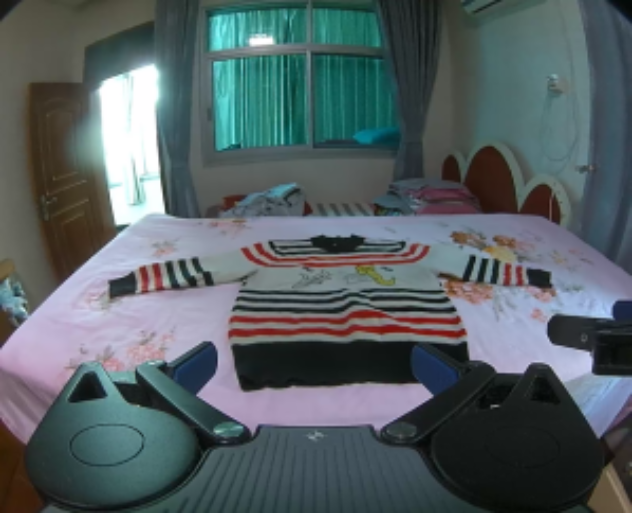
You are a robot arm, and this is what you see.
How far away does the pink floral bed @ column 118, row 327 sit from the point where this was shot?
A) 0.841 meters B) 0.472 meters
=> B) 0.472 meters
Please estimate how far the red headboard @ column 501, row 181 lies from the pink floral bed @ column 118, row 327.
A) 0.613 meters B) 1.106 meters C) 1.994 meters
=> C) 1.994 meters
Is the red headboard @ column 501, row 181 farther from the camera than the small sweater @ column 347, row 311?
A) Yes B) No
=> A) Yes
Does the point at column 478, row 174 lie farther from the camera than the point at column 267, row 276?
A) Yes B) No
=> A) Yes
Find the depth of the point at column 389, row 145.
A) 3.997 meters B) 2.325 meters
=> B) 2.325 meters
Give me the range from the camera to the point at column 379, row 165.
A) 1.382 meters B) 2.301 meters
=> B) 2.301 meters
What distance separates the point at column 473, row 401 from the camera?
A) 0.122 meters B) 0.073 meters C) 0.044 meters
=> B) 0.073 meters
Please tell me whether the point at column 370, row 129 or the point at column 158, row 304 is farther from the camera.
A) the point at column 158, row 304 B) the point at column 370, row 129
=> B) the point at column 370, row 129
